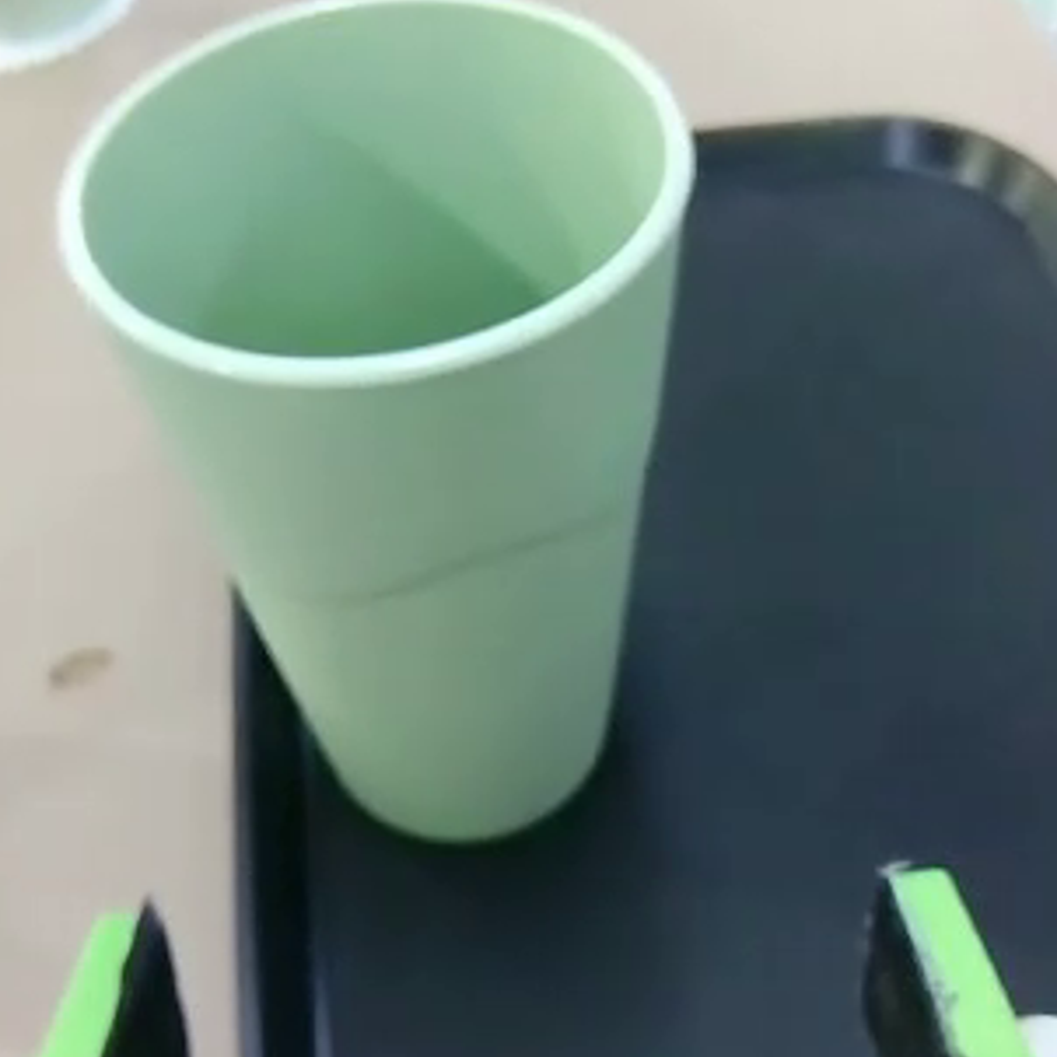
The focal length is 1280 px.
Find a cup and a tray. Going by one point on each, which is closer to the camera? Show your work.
Cup: pixel (369, 232), depth ≈ 22.4 cm
Tray: pixel (967, 617), depth ≈ 29.3 cm
Depths: 22.4 < 29.3
Answer: cup
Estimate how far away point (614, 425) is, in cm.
17.1
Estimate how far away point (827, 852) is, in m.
0.26
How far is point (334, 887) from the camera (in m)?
0.27
